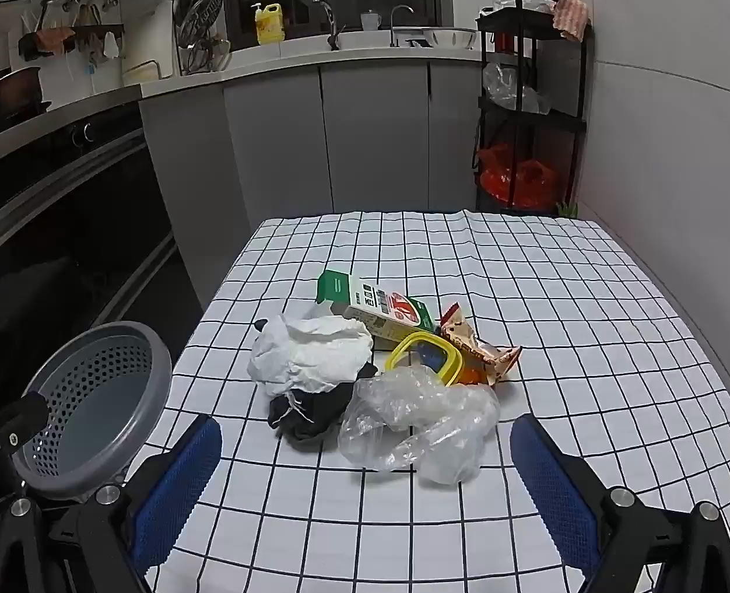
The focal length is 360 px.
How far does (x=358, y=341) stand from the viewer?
28.6 cm

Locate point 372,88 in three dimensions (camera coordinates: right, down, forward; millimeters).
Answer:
(25, -691, 1046)

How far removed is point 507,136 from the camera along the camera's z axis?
108.9 centimetres

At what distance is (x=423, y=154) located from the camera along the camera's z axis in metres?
1.175

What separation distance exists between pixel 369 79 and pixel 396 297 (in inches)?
38.01

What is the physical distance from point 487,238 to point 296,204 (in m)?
0.911

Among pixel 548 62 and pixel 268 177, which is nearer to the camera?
pixel 548 62

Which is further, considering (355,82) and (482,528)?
(355,82)

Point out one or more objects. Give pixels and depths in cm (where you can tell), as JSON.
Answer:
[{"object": "clear bag", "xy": [416, 425]}, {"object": "table", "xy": [625, 396], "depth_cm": 29.5}]

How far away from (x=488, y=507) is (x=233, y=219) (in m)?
1.238

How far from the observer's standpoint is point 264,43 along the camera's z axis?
139.8 centimetres

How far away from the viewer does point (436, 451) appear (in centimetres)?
24.5

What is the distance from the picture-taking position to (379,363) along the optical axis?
36.7cm

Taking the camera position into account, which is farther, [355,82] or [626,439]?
[355,82]

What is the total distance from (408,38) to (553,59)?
771 millimetres

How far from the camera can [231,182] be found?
3.907 feet

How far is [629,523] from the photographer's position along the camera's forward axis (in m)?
0.049

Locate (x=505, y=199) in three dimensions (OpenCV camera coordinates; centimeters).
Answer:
(38.8, -27.4, 92.0)
